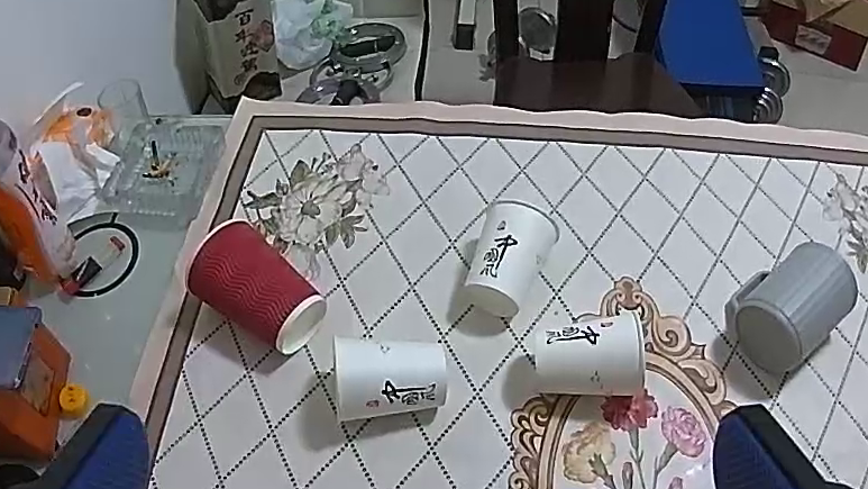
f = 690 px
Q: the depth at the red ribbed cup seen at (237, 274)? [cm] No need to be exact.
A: About 58 centimeters
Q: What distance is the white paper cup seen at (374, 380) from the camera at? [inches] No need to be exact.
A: About 21 inches
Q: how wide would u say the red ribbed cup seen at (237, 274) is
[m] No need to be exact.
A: About 0.07 meters
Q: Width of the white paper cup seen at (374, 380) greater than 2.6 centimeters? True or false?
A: True
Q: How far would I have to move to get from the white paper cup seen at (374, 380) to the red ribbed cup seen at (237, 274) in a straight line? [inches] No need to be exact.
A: About 6 inches
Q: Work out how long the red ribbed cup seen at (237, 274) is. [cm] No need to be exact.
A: About 13 centimeters
